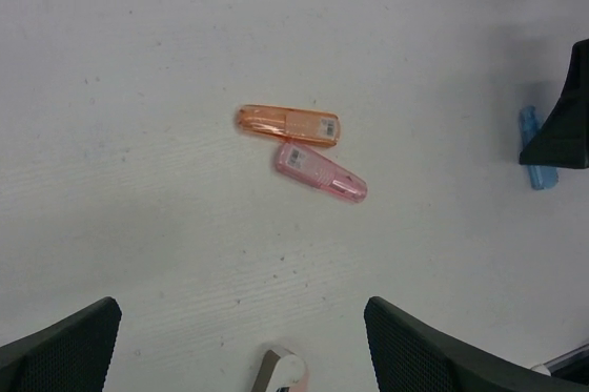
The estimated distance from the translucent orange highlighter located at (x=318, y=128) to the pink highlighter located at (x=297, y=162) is 3.3 centimeters.
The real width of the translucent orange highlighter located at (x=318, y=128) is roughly 2.4 centimeters.
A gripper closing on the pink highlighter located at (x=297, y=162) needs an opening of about 2.4 centimeters.
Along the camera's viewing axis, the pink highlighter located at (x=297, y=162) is 32.4 centimeters out.
